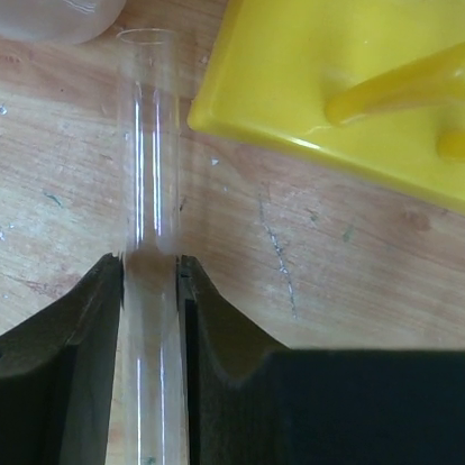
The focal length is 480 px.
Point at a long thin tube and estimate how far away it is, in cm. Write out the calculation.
Pixel: (148, 112)
Edge pixels: (124, 254), (178, 253)
Apparent size = sqrt((178 - 124)**2 + (254 - 253)**2) = 54 px
True size ~ 1.7 cm
Distance = focal length * true size / apparent size = 480 * 1.7 / 54 = 15.1 cm
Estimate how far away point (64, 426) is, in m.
0.069
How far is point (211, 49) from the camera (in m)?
0.145
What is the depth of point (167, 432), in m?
0.159
